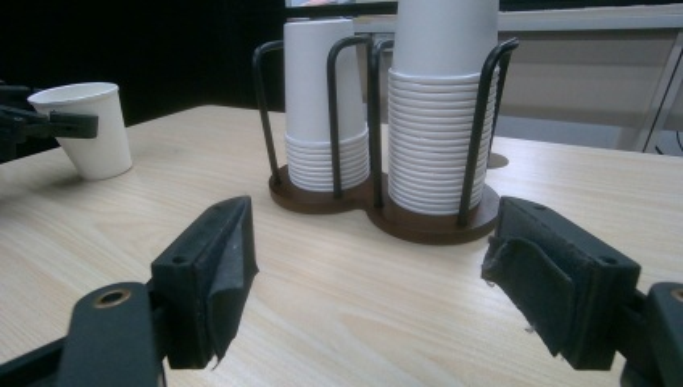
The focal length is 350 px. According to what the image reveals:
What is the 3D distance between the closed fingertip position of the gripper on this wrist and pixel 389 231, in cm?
15.4

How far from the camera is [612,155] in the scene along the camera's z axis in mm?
373

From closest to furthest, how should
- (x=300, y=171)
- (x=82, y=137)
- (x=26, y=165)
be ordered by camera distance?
(x=300, y=171) → (x=82, y=137) → (x=26, y=165)

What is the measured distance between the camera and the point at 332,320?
196mm

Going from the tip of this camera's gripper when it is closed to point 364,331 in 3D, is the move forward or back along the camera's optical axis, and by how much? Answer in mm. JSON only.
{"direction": "forward", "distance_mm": 75}

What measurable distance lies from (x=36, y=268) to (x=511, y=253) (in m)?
0.315

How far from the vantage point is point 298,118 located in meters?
0.284

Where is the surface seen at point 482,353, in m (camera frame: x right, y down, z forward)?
(0.070, 0.078, 0.171)

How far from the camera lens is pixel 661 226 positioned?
253 mm

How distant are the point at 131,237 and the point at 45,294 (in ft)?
0.216

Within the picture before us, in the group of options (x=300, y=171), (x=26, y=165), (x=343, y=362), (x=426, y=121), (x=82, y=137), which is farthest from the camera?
(x=26, y=165)

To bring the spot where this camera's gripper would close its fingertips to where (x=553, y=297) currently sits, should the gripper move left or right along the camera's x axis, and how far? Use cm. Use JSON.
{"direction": "right", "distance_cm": 3.7}

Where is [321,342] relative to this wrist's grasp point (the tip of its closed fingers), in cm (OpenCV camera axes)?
(-1.9, 6.9, 7.0)

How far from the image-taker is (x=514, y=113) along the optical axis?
1.558 metres

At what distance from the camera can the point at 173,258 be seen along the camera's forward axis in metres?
0.065

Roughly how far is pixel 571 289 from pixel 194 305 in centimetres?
7.4

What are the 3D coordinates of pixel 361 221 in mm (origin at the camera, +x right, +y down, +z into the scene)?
(17, 21, 283)

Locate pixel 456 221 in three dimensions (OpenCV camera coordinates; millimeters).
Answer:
(84, 19, 251)

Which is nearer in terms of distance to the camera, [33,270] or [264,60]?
[33,270]

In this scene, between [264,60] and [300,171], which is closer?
[300,171]

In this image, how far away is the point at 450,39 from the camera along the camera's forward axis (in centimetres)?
20.8

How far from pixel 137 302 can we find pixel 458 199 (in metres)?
0.229

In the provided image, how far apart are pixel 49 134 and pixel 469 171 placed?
376 mm

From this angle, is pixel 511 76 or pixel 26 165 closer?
pixel 26 165

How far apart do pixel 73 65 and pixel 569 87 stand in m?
1.912

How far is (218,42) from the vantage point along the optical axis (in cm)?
152.3

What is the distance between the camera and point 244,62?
5.028ft
